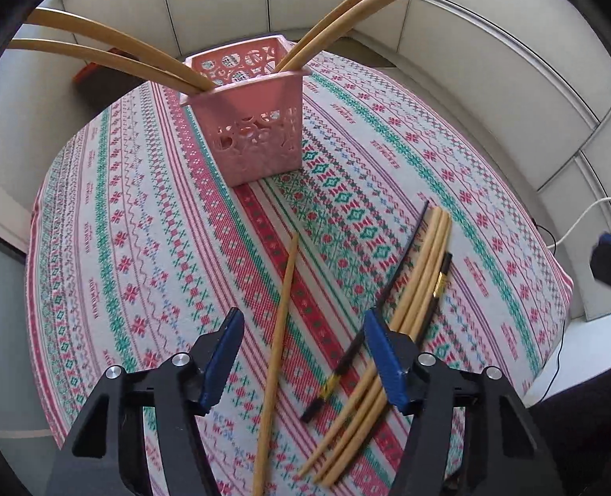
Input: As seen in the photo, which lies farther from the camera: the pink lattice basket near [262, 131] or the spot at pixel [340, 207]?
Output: The spot at pixel [340, 207].
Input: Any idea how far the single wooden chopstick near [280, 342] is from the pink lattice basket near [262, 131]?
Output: 5.7 inches.
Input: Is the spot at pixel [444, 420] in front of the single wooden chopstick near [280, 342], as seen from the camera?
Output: Yes.
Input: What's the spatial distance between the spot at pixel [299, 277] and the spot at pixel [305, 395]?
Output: 3.3 inches.
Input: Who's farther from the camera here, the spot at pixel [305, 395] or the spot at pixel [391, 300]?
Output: The spot at pixel [391, 300].
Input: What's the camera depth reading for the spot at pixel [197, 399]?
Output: 2.3 inches.
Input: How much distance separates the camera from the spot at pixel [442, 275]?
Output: 6.7 inches.
